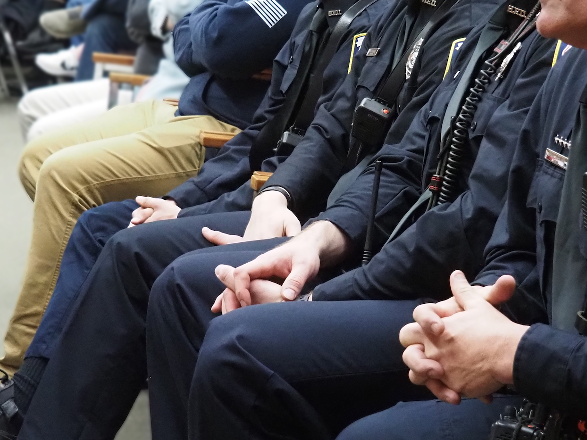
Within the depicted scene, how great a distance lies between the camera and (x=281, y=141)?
2.36 metres

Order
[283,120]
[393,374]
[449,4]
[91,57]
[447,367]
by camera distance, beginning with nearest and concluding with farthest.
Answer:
[447,367]
[393,374]
[449,4]
[283,120]
[91,57]

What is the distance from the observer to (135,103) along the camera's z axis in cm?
311

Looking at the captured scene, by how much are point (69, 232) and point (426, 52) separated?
3.19 feet

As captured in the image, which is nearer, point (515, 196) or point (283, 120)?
point (515, 196)

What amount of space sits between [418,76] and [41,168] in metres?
1.05

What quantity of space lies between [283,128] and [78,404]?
27.8 inches

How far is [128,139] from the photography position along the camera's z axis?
8.90 ft

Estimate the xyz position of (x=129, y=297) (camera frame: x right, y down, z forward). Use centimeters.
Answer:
(-28, 13, 207)

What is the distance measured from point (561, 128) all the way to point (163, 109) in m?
1.66

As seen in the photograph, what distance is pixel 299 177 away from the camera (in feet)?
7.10

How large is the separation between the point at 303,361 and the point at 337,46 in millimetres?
897

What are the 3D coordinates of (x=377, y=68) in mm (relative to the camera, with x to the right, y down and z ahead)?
(148, -268, 2142)

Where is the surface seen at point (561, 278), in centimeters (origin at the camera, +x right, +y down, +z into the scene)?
(30, 7, 139)

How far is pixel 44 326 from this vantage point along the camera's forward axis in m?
2.27

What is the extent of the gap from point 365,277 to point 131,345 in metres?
0.51

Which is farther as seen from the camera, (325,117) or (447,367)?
(325,117)

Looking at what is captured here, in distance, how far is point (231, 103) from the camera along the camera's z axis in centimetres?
276

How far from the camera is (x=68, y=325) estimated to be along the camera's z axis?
209 centimetres

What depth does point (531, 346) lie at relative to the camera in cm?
128

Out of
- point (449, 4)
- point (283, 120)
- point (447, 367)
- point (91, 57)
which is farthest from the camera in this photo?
point (91, 57)

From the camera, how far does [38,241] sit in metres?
2.58
